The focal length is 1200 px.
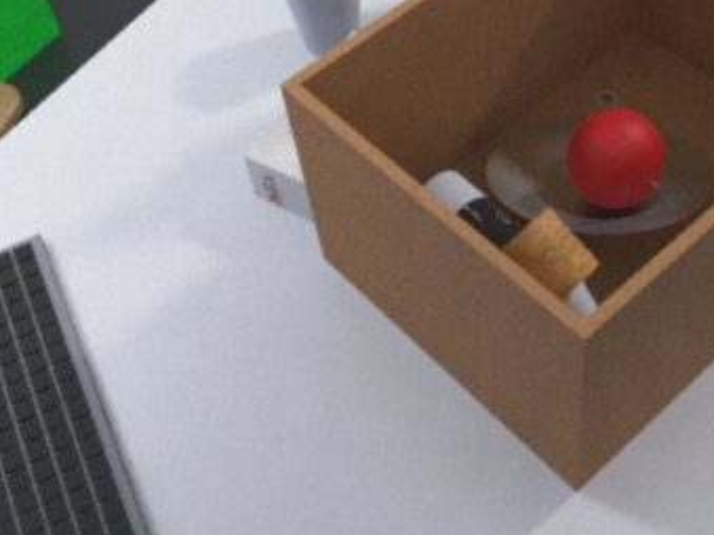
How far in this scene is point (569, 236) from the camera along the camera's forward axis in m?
0.891

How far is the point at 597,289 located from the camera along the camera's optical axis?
989 millimetres

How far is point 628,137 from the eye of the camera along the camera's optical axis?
3.062 ft

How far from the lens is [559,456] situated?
0.877 m

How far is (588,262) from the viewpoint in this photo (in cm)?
88.7

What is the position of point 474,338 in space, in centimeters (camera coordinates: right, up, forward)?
(8.6, -5.1, 86.6)

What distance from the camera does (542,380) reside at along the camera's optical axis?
2.661 feet

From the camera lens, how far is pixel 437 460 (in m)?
0.926

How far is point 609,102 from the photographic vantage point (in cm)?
110.2

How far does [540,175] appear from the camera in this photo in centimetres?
103.8
